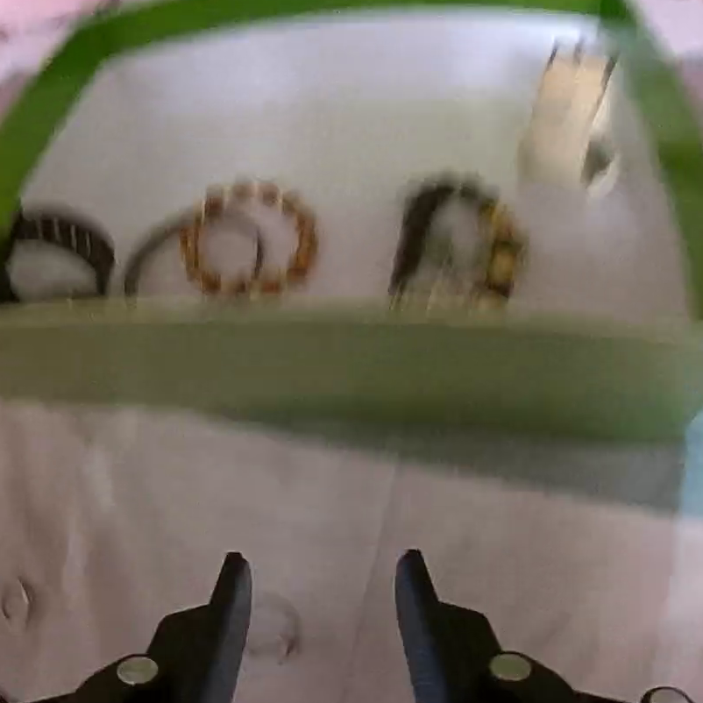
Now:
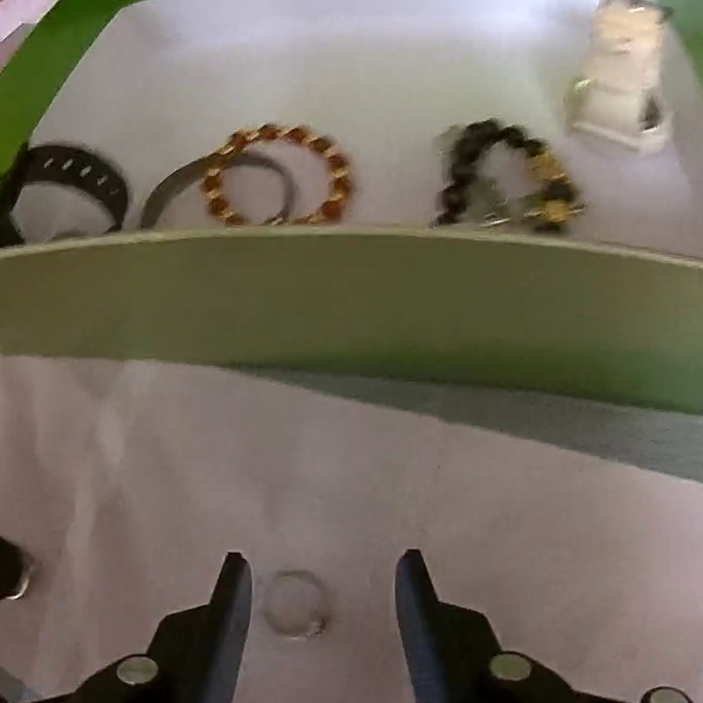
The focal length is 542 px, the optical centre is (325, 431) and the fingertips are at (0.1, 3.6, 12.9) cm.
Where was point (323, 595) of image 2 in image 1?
[294, 621]
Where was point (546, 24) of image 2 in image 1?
[505, 70]
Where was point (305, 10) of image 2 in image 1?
[279, 61]
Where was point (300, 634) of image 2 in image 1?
[273, 655]
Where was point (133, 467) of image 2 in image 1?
[121, 509]
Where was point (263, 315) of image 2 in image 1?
[233, 372]
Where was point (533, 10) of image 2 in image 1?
[493, 56]
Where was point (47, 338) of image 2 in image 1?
[42, 386]
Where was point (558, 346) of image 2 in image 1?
[497, 393]
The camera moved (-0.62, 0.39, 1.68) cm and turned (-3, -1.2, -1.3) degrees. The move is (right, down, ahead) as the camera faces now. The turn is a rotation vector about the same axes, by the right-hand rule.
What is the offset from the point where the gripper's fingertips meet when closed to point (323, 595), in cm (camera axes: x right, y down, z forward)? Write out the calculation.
Match in image 1: (294, 621)
Lens distortion: too large to triangulate
Estimated depth: about 14.1 cm
Right of the camera = (x - centre x) * depth / focal length = (323 - 325) * 14.1 / 542 = -0.1 cm
Down from the camera = (y - centre y) * depth / focal length = (595 - 431) * 14.1 / 542 = 4.3 cm
From the fingertips = (right, down, depth) - fingertips = (-0.1, 4.3, 14.1) - (0.1, 3.6, 12.9) = (-0.2, 0.7, 1.2) cm
Between the fingers? maybe
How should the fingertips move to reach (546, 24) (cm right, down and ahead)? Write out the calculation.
Match in image 1: (505, 70)
Lens distortion: too large to triangulate
Estimated depth: about 18.3 cm
Right of the camera: about 10.3 cm
Down from the camera: about -19.0 cm
From the fingertips = (right, down, depth) - fingertips = (10.3, -19.0, 18.3) - (0.1, 3.6, 12.9) = (10.2, -22.6, 5.4) cm
Between the fingers? no
